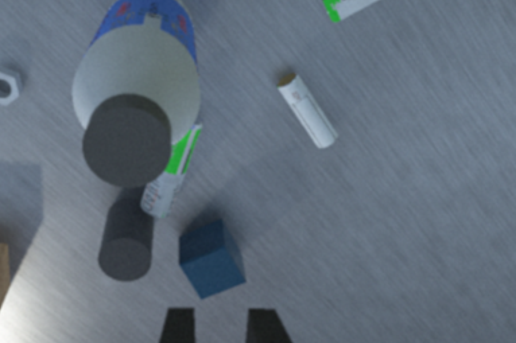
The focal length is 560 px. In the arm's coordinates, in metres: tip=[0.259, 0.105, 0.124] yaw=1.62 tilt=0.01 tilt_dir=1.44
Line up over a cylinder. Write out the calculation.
Cylinder: pixel (127, 241)
Spot straight below the gripper: (195, 63)
Gap right in the image ≈ -0.041 m
Gap up in the image ≈ -0.098 m
Image right, in the arm's axes = (cos(yaw), sin(yaw)) = (cos(1.62), sin(1.62)) = (-0.049, 0.999)
Image up, in the arm's axes = (-sin(yaw), cos(yaw)) = (-0.999, -0.049)
Move = gap right · image right + gap up · image up = -0.041 · (-0.049, 0.999) + (-0.098) · (-0.999, -0.049) = (0.100, -0.036) m
New position = tip + move = (0.259, 0.105) + (0.100, -0.036) = (0.359, 0.069) m
Length of the move = √(0.100² + (-0.036)²) = 0.106 m
Lined up before the move (within 0.02 m)? 0.106 ≥ 0.02, so no
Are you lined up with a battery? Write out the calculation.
Battery: pixel (170, 182)
Spot straight below the gripper: (195, 63)
Gap right in the image ≈ -0.015 m
Gap up in the image ≈ -0.071 m
Image right, in the arm's axes = (cos(yaw), sin(yaw)) = (cos(1.62), sin(1.62)) = (-0.049, 0.999)
Image up, in the arm's axes = (-sin(yaw), cos(yaw)) = (-0.999, -0.049)
Move = gap right · image right + gap up · image up = -0.015 · (-0.049, 0.999) + (-0.071) · (-0.999, -0.049) = (0.072, -0.012) m
New position = tip + move = (0.259, 0.105) + (0.072, -0.012) = (0.331, 0.093) m
Length of the move = √(0.072² + (-0.012)²) = 0.073 m
Lined up (within 0.02 m)? 0.073 ≥ 0.02, so no
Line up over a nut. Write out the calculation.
Nut: pixel (0, 94)
Spot straight below the gripper: (195, 63)
Gap right in the image ≈ -0.119 m
Gap up in the image ≈ -0.020 m
Image right, in the arm's axes = (cos(yaw), sin(yaw)) = (cos(1.62), sin(1.62)) = (-0.049, 0.999)
Image up, in the arm's axes = (-sin(yaw), cos(yaw)) = (-0.999, -0.049)
Move = gap right · image right + gap up · image up = -0.119 · (-0.049, 0.999) + (-0.020) · (-0.999, -0.049) = (0.026, -0.118) m
New position = tip + move = (0.259, 0.105) + (0.026, -0.118) = (0.285, -0.013) m
Length of the move = √(0.026² + (-0.118)²) = 0.121 m
Lined up before the move (within 0.02 m)? 0.121 ≥ 0.02, so no
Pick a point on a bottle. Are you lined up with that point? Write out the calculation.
Bottle: pixel (136, 86)
Spot straight below the gripper: (195, 63)
Gap right in the image ≈ -0.025 m
Gap up in the image ≈ 0.032 m, after correcting for the viewing angle (in raw pixels, the point is below the landing spot)
Image right, in the arm's axes = (cos(yaw), sin(yaw)) = (cos(1.62), sin(1.62)) = (-0.049, 0.999)
Image up, in the arm's axes = (-sin(yaw), cos(yaw)) = (-0.999, -0.049)
Move = gap right · image right + gap up · image up = -0.025 · (-0.049, 0.999) + 0.032 · (-0.999, -0.049) = (-0.031, -0.027) m
New position = tip + move = (0.259, 0.105) + (-0.031, -0.027) = (0.228, 0.078) m
Length of the move = √((-0.031)² + (-0.027)²) = 0.041 m
Lined up (within 0.02 m)? 0.041 ≥ 0.02, so no
